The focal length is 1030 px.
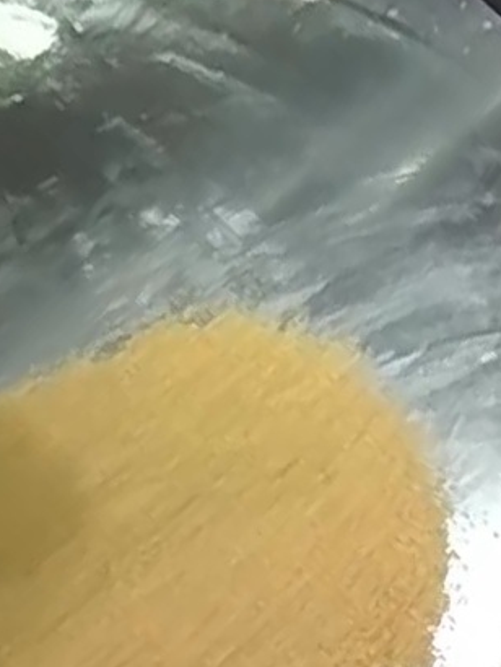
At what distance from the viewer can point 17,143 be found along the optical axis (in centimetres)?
79.4

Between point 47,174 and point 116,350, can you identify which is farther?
point 47,174

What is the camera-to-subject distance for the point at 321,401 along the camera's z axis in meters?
0.632

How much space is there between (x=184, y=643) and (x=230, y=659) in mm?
26

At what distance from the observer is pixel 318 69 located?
0.800m

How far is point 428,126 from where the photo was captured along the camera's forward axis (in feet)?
2.483

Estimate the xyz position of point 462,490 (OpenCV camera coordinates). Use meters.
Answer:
(0.124, 0.092, 0.597)

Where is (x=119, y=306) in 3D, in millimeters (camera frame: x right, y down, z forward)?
(-86, -18, 693)

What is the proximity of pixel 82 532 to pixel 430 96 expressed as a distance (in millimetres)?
419

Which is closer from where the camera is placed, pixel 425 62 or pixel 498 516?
pixel 498 516

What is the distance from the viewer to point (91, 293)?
702mm

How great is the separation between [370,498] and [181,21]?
0.451 metres

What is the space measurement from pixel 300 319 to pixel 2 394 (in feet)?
0.640

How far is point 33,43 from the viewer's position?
842 mm

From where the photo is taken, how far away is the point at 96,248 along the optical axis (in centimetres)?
72.5

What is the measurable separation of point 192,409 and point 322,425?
0.079 m

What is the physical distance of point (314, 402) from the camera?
0.631 metres

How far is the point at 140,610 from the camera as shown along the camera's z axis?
0.522 meters

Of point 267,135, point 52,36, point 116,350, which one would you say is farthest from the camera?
point 52,36

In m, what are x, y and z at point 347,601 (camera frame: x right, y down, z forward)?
(0.052, 0.144, 0.556)

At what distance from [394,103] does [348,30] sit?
0.324 ft

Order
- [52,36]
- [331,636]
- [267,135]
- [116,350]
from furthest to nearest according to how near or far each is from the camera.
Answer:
[52,36]
[267,135]
[116,350]
[331,636]

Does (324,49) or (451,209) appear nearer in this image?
(451,209)
